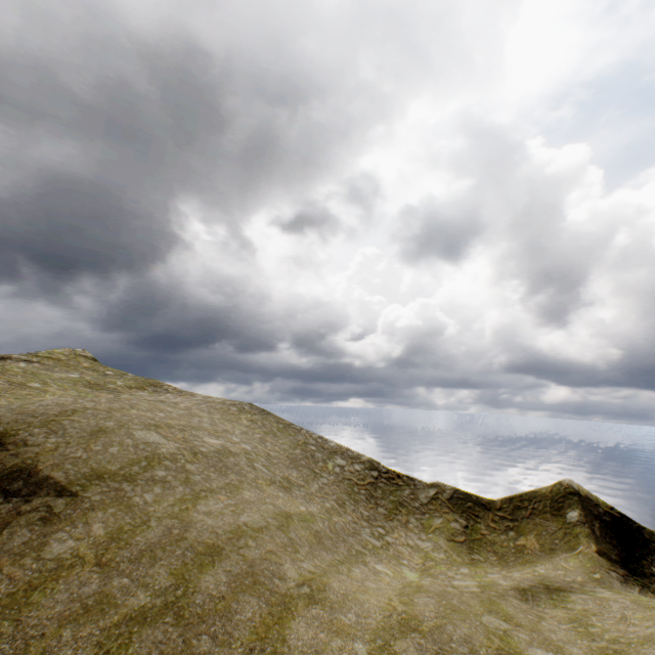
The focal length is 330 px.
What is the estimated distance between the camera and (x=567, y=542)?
22234mm

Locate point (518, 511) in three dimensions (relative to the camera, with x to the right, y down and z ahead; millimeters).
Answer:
(15162, 14593, 26016)

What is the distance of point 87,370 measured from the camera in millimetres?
41094

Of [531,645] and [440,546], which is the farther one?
[440,546]

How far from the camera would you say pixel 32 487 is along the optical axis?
12.5 metres

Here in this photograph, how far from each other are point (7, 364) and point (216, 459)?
27.7m

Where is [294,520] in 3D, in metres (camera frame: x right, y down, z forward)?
(-1.66, 9.63, 16.34)

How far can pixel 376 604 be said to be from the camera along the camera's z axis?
10.8 metres

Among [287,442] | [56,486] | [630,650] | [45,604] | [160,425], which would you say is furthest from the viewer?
[287,442]

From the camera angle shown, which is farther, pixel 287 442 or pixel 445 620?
pixel 287 442

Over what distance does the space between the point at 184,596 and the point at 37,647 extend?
10.6ft

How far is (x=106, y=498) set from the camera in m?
12.7

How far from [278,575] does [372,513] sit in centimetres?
1588

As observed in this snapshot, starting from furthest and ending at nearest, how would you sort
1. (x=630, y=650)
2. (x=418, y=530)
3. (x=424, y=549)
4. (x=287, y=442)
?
(x=287, y=442)
(x=418, y=530)
(x=424, y=549)
(x=630, y=650)

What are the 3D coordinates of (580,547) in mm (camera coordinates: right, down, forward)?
(16629, 14412, 21500)

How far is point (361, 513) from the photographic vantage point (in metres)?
24.5

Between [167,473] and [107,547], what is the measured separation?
4.86 metres

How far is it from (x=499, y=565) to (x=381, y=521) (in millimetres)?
7981

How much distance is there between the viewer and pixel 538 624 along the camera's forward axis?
1160cm

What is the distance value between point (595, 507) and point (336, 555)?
71.5ft

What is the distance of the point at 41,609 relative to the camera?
28.0 feet

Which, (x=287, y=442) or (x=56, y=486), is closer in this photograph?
(x=56, y=486)

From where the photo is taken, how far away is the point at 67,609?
28.3 feet
